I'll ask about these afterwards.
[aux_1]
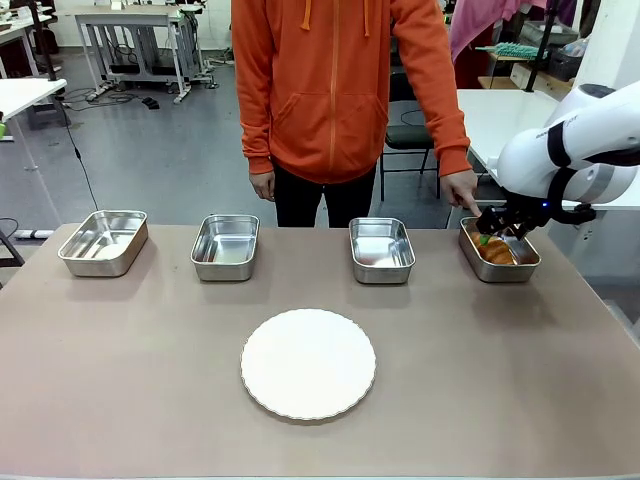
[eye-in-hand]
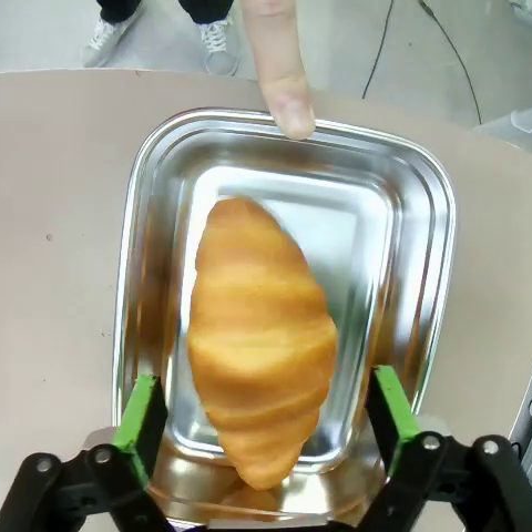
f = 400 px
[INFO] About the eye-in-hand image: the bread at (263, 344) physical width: 0.063 m
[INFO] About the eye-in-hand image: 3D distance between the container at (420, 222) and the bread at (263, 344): 0.086 m
